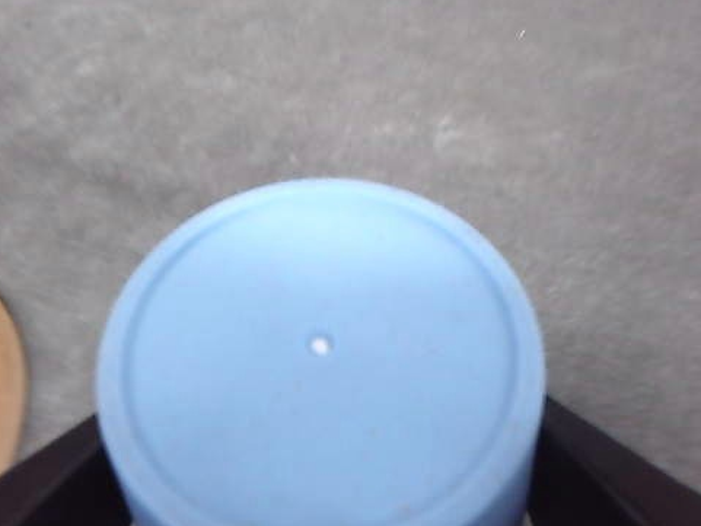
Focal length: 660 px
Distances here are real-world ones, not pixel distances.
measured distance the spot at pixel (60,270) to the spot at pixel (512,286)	7.5 in.
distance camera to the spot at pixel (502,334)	3.3 in.
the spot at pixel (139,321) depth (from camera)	3.4 in.
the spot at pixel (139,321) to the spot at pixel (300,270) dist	0.9 in.
